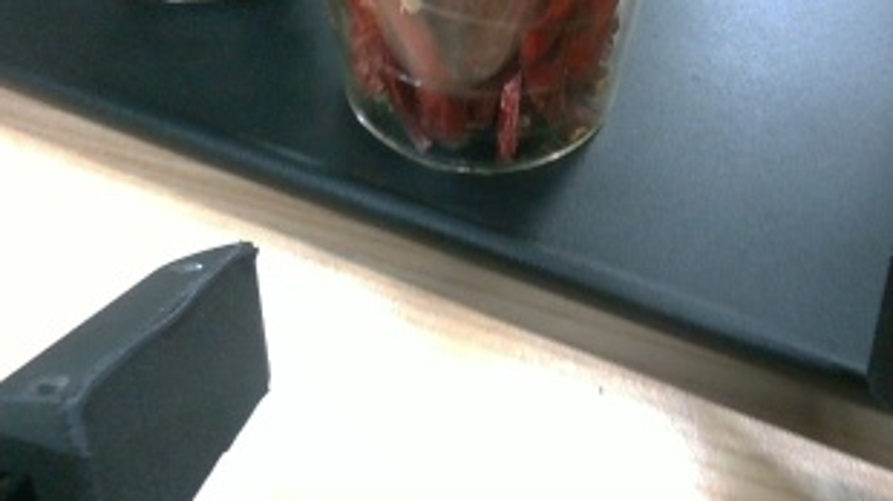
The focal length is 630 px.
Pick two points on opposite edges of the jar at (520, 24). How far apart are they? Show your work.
Real size ≈ 5.7 cm
Edge pixels: (335, 24), (629, 24)
Apparent size = 629 − 335 = 294 px
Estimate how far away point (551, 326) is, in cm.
12.3
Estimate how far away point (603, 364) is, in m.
0.119
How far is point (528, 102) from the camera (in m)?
0.122
